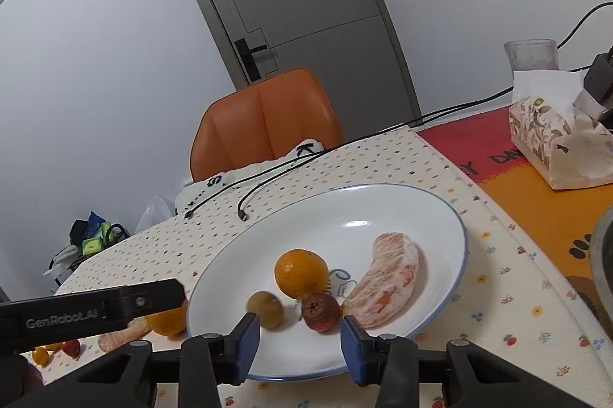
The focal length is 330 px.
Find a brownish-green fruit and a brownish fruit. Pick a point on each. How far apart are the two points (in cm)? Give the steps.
Brownish-green fruit: at (263, 304), depth ≈ 23.2 cm
Brownish fruit: at (320, 308), depth ≈ 20.7 cm
Difference across the image ≈ 3.9 cm
Depth difference = 23.2 - 20.7 = 2.5 cm
Distance = √(difference across the image² + depth difference²) = √(3.9² + 2.5²) = 4.6 cm
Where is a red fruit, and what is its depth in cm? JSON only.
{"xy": [72, 348], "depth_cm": 30.7}
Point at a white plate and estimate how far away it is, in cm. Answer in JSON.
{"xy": [337, 224], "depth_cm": 30.4}
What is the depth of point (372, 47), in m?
1.492
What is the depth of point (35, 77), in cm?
137.3
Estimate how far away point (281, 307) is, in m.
0.237
